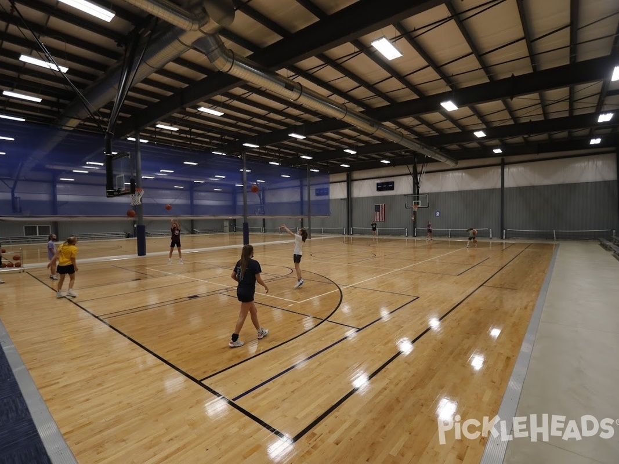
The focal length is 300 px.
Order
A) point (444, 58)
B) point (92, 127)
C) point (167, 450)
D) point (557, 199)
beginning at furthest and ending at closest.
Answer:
point (557, 199), point (92, 127), point (444, 58), point (167, 450)

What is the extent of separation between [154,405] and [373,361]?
274cm

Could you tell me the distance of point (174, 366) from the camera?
4.01 meters

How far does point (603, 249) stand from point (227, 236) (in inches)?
1153

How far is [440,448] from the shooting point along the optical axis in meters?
2.63

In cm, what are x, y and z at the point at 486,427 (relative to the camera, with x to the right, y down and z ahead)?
(165, 184, 290)

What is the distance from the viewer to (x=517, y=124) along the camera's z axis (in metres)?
16.5

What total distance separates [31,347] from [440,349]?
6361 millimetres

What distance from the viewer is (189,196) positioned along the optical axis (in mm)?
19141

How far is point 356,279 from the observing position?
962cm

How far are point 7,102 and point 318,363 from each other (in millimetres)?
15944

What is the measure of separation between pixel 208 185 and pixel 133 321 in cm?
1573

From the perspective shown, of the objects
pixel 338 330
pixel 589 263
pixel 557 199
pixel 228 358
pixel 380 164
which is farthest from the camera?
pixel 380 164

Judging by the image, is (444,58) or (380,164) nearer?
(444,58)

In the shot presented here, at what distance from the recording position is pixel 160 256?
16.1 metres

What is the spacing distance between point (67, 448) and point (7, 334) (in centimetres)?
409

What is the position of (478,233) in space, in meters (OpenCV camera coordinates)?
(13.25, 0.11, 24.31)

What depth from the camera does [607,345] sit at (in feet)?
15.3

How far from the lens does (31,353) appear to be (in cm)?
436

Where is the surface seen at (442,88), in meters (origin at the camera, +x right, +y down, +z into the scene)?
(5.15, -5.58, 11.90)

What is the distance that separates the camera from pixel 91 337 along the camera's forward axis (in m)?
5.04

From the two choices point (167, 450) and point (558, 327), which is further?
point (558, 327)

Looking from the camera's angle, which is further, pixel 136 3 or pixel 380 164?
pixel 380 164
